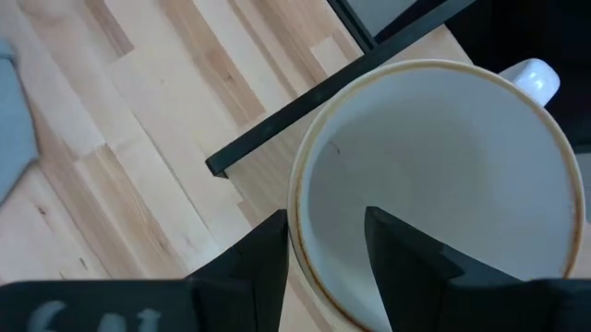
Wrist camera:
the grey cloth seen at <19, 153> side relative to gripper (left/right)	left
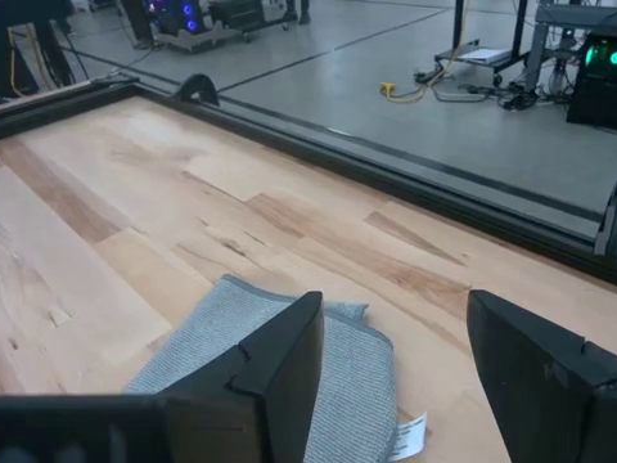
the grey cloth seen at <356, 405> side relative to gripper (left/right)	left
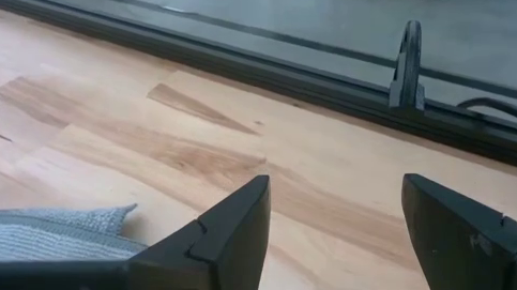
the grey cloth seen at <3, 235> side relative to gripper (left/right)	left
